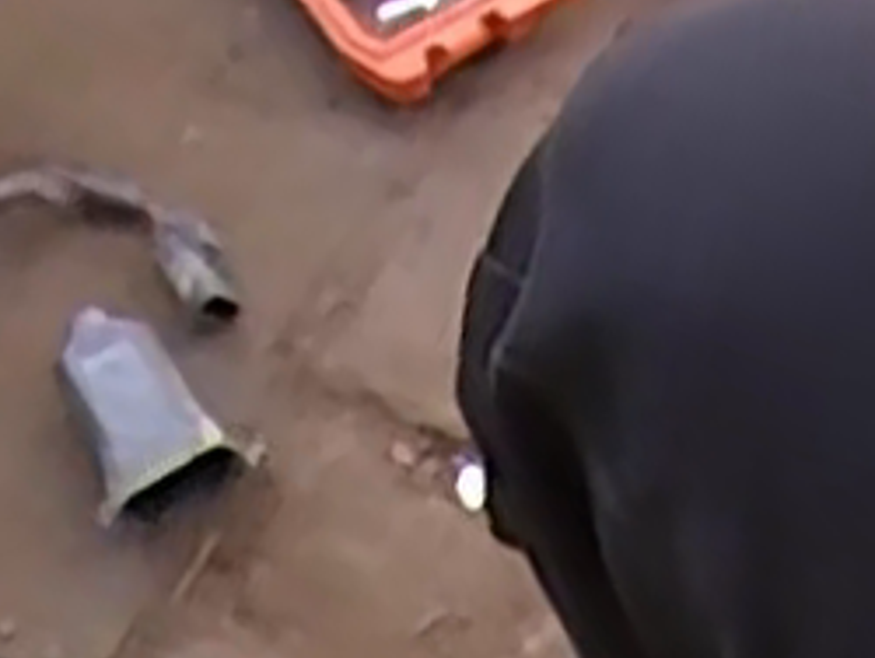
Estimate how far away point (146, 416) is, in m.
0.793
